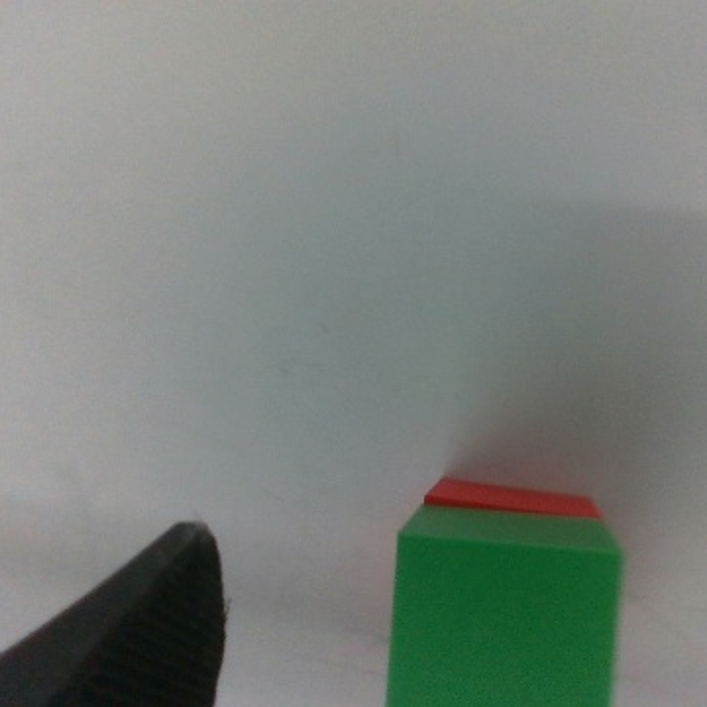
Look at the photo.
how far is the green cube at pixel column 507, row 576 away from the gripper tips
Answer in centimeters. 8.9 cm.
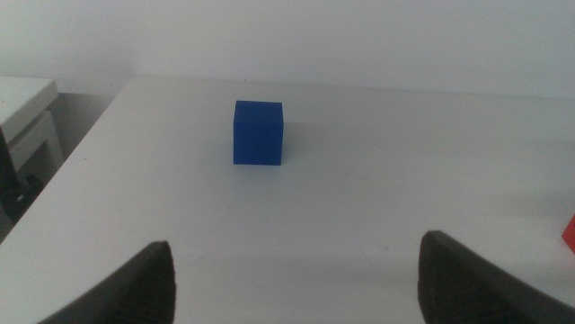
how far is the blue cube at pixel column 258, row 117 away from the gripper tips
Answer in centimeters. 30.9 cm.
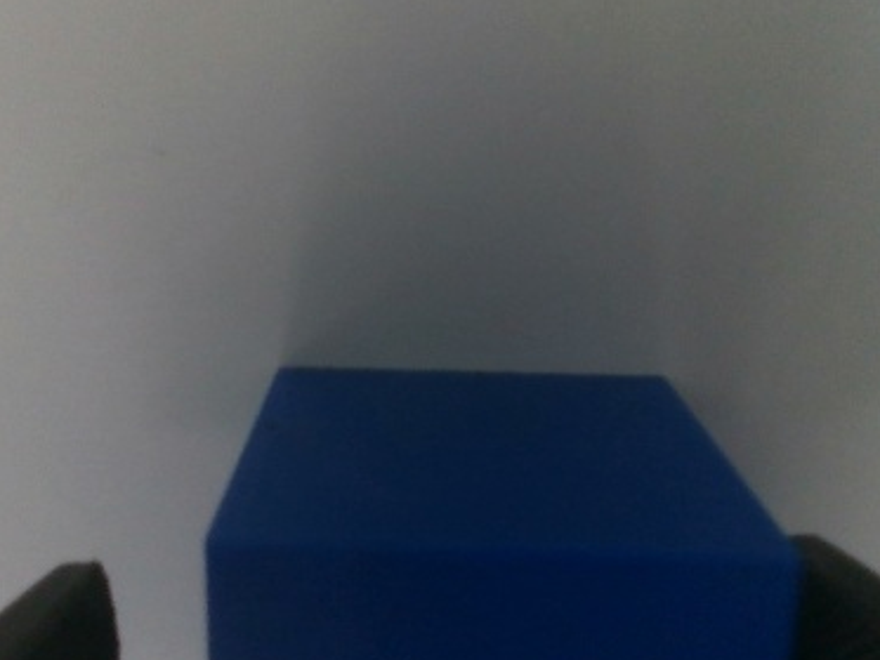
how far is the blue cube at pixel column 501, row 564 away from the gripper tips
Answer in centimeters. 2.2 cm.
